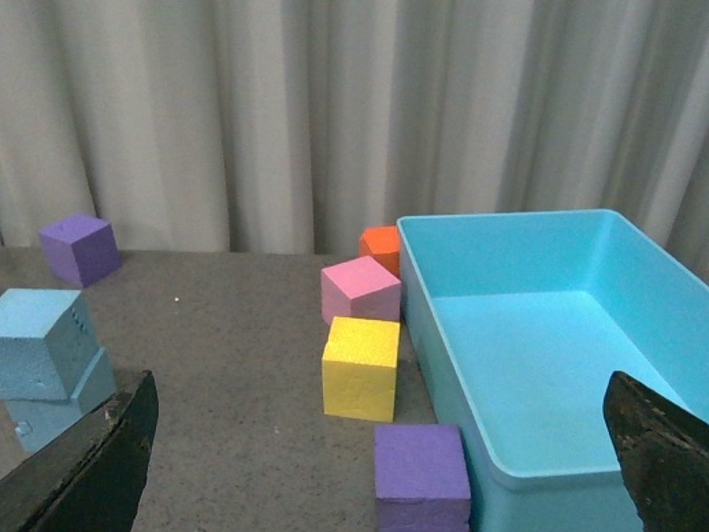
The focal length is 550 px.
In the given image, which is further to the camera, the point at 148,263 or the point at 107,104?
the point at 148,263

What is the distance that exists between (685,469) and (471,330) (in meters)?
0.491

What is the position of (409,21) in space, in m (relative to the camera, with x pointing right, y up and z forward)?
(0.059, 0.264, 0.589)

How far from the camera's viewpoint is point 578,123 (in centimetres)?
65.4

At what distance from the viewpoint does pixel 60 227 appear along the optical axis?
0.623m

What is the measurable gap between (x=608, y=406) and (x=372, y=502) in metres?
0.325

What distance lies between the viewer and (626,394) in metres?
0.096

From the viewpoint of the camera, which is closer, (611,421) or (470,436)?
(611,421)

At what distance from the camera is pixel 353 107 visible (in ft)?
2.136

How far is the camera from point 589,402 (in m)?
0.481

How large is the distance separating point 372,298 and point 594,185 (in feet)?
1.099

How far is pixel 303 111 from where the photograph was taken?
624 millimetres

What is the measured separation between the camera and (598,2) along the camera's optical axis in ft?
1.951

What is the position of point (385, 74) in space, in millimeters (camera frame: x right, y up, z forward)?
(34, 214, 609)

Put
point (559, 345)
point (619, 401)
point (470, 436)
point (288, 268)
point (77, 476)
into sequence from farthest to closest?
1. point (288, 268)
2. point (559, 345)
3. point (470, 436)
4. point (619, 401)
5. point (77, 476)

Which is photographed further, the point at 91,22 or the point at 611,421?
the point at 91,22

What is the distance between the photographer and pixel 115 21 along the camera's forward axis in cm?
56.1

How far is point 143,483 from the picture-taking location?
92 mm

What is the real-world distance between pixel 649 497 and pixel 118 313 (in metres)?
0.577

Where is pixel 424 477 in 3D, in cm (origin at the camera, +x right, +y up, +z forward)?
(4.3, -13.2, 34.0)

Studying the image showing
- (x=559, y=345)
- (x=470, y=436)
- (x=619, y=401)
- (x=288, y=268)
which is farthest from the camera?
(x=288, y=268)

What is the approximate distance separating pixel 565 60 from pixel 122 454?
26.75 inches

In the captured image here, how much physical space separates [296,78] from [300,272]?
0.225 meters
